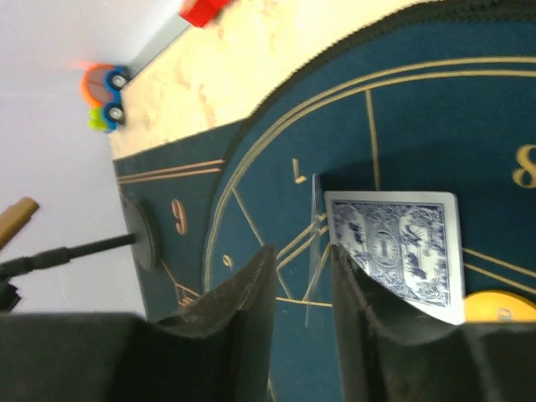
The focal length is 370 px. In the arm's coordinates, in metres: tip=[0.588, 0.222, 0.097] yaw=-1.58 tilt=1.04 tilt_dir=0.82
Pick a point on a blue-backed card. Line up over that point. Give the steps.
Blue-backed card: at (394, 226)
Spot straight below the gripper: (401, 241)
Gap right in the picture: about -0.004 m
Gap up in the picture: about 0.007 m
Picture right, in the arm's axes = (cos(yaw), sin(yaw)) = (cos(-1.58), sin(-1.58)) = (-0.009, -1.000)
Picture up, in the arm's axes = (-sin(yaw), cos(yaw)) = (1.000, -0.009)
Move = gap right * picture right + gap up * picture up = -0.004 * (-0.009, -1.000) + 0.007 * (1.000, -0.009) = (0.007, 0.004) m
Goal = tip + move = (0.588, 0.222) + (0.007, 0.004) = (0.595, 0.226) m
Distance to move = sqrt(0.007^2 + 0.004^2) = 0.008 m
Already lined up (within 0.02 m)? 0.008 < 0.02, so yes
